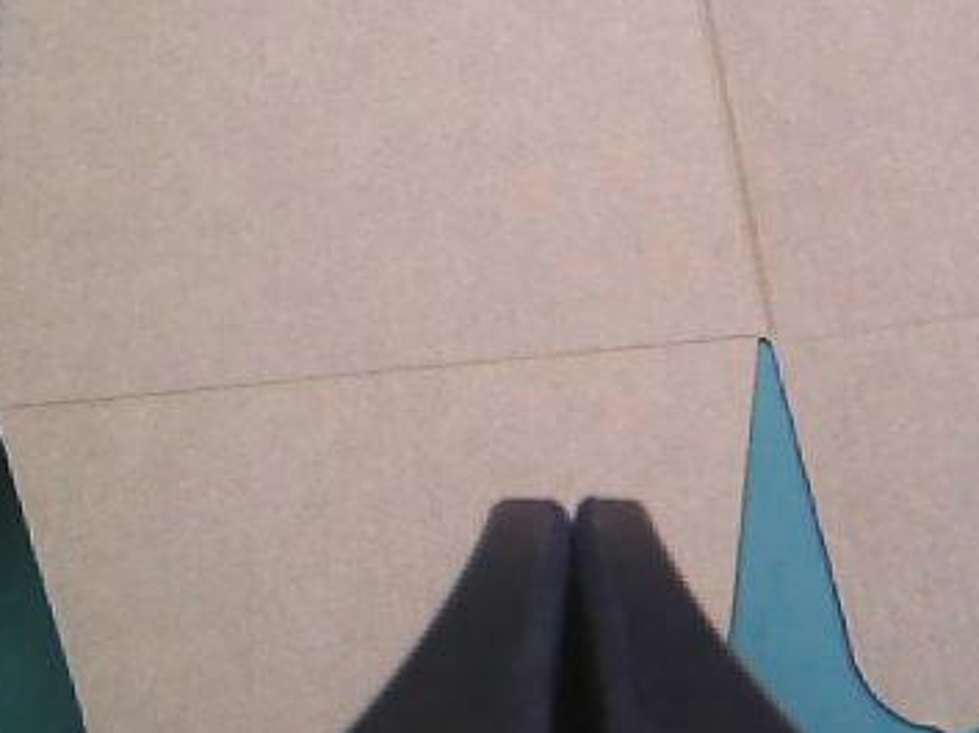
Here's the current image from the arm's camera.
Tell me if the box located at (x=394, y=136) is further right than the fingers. No
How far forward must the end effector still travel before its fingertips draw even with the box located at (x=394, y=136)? 23.3 cm
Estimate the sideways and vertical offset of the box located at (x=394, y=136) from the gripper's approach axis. 4.3 cm to the left; 2.6 cm down
